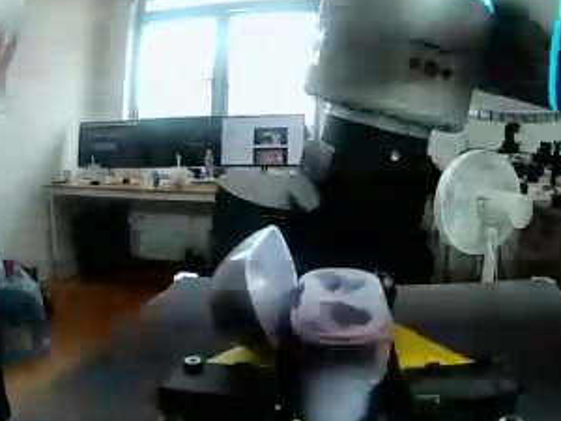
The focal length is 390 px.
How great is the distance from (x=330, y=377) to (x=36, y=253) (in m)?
3.025

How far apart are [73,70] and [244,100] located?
144.0 cm

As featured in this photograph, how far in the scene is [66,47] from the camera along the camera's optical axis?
2.562 metres

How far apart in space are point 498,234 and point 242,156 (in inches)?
71.82

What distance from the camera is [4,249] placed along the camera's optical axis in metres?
2.170

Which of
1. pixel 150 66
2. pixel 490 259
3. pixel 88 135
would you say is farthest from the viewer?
pixel 150 66

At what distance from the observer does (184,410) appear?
78 mm

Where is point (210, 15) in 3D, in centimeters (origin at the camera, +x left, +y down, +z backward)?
(61.5, -155.8, -290.1)

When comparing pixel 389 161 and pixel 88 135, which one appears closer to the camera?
pixel 389 161

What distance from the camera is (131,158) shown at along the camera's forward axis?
2709 millimetres

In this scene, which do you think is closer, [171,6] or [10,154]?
[10,154]

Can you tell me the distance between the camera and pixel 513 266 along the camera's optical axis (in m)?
1.719

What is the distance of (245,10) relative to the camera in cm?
283.2

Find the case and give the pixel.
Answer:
[335, 317]

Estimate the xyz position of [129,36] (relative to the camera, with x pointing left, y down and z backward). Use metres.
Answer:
(1.336, -1.439, -2.968)

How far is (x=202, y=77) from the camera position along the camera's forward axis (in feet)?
9.902

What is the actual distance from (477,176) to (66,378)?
113.5cm

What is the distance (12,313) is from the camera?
1556 mm
